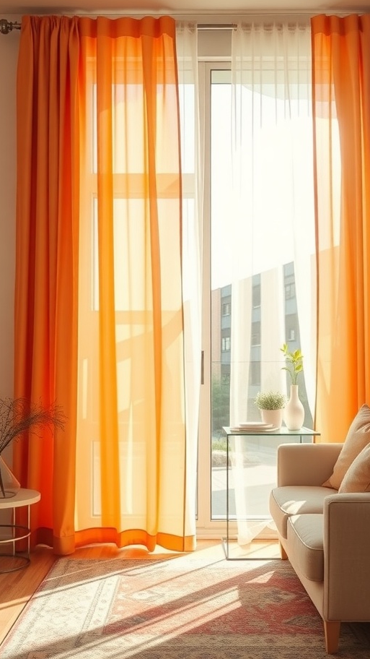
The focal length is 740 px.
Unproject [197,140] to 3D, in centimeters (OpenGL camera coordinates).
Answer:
(8, 110, -436)

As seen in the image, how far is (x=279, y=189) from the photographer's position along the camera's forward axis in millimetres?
4390

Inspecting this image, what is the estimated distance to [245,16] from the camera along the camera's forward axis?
4467 mm

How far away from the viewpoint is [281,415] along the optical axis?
425 centimetres

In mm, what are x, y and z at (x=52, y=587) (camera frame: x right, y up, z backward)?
(-636, -1232, -3550)

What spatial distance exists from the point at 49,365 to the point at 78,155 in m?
1.20

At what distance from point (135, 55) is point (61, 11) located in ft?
1.71

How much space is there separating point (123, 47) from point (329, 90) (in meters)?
1.22

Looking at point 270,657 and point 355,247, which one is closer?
point 270,657

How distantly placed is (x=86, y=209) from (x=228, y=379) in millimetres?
1328

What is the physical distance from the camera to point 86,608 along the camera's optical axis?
10.6ft

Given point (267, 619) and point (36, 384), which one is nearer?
point (267, 619)

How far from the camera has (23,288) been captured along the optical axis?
4.19m

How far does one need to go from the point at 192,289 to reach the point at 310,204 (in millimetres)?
854

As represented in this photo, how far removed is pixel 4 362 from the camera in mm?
4398

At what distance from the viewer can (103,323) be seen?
4.25 m

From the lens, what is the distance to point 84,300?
4.29 m

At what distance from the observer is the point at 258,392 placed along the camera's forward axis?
4383mm

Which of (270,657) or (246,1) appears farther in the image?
(246,1)

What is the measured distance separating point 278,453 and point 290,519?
0.69m

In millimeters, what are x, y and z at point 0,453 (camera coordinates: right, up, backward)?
(-967, -648, -3886)
